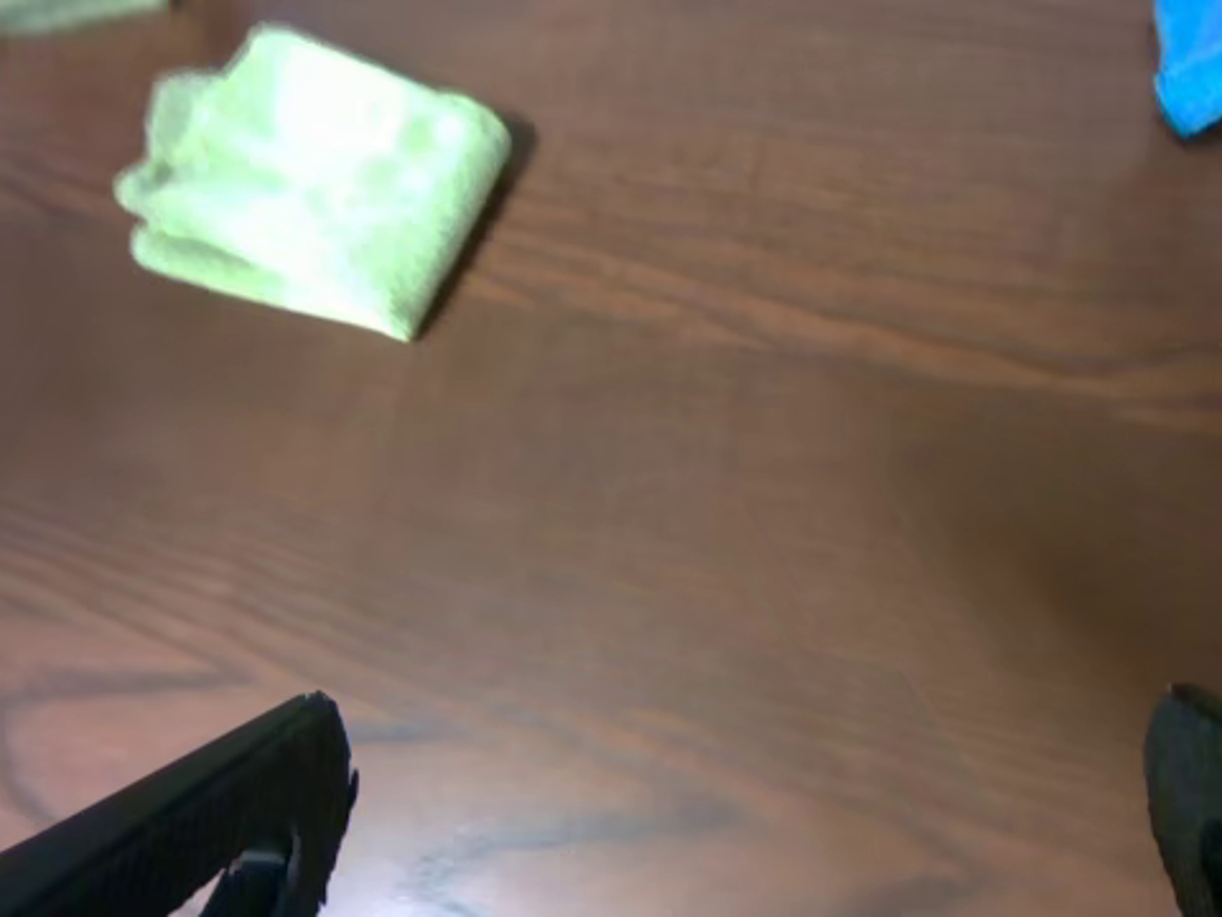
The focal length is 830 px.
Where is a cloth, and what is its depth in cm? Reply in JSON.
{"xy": [306, 189], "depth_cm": 35.7}
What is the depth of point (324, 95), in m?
0.37
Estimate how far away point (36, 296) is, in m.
0.39
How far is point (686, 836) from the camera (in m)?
0.28
